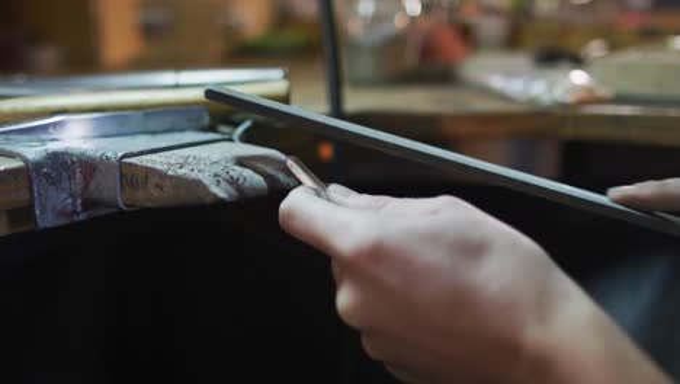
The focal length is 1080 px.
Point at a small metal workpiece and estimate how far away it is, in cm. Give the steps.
Position in the image: (307, 176)
Opposite edges: (286, 157), (327, 197)
Size in pixels = √((327 - 286)² + (197 - 157)²) = 57 px
Real size ≈ 2.2 cm
Distance from the camera = focal length × real size / size in pixels = 1080 × 2.2 / 57 = 41.7 cm
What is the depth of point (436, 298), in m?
0.351
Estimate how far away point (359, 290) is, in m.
0.363
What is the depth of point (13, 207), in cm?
40.9
